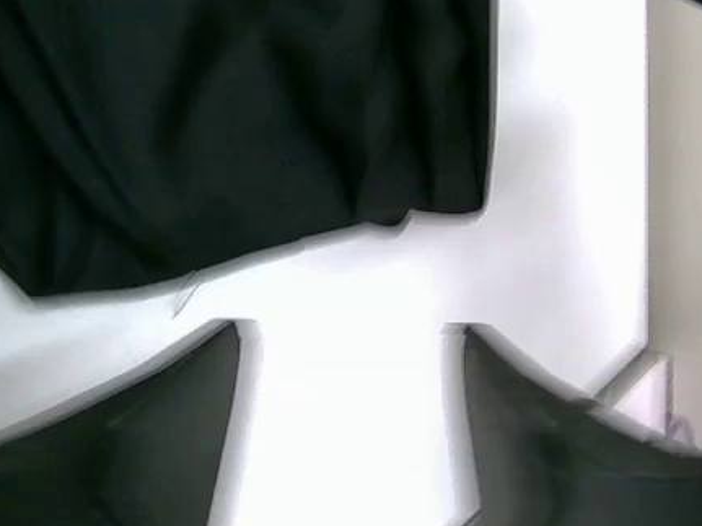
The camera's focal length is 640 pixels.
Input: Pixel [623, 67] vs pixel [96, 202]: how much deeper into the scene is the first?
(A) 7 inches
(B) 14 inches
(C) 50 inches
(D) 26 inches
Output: B
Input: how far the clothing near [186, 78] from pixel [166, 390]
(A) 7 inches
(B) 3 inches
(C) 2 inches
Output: A
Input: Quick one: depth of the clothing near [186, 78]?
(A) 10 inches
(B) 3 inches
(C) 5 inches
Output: A
